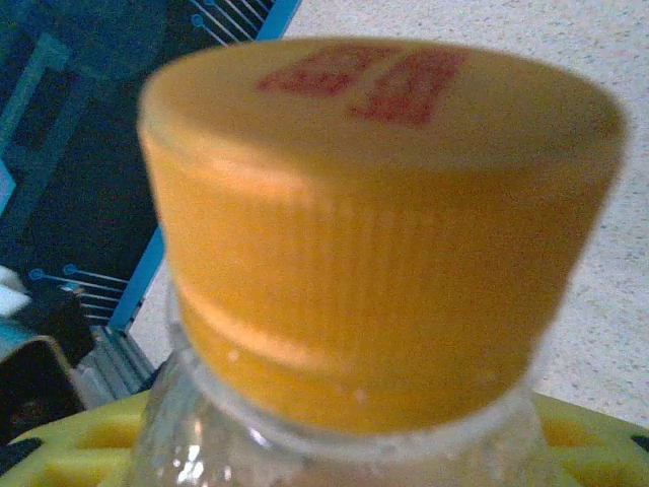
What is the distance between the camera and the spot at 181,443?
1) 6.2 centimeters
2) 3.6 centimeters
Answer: 1
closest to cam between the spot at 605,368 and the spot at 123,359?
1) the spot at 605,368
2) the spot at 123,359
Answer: 1
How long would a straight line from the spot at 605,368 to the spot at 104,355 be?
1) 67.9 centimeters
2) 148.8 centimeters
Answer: 1
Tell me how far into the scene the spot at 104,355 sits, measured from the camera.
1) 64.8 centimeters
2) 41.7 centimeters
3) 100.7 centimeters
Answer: 1
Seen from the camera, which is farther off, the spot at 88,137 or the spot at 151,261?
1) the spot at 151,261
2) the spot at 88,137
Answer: 1
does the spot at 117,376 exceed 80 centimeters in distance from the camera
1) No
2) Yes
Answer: 1
